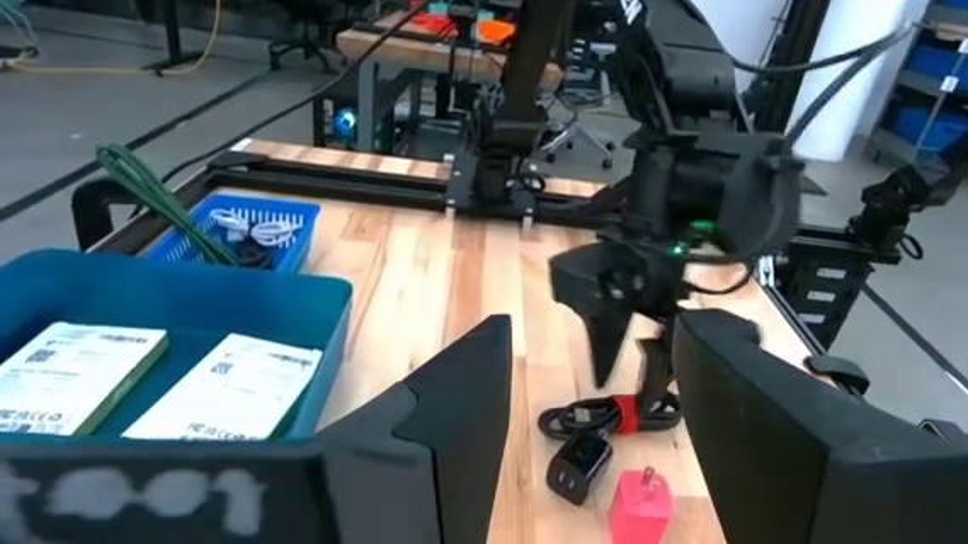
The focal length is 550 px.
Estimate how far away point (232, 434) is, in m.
0.37
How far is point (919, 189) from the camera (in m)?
0.78
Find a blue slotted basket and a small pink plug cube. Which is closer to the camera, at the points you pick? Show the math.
Blue slotted basket: at (259, 209), depth ≈ 59.8 cm
Small pink plug cube: at (640, 512), depth ≈ 35.2 cm
Depths: 35.2 < 59.8
Closer to the camera: small pink plug cube
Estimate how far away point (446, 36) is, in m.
2.02
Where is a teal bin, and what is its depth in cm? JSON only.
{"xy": [198, 300], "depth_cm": 46.2}
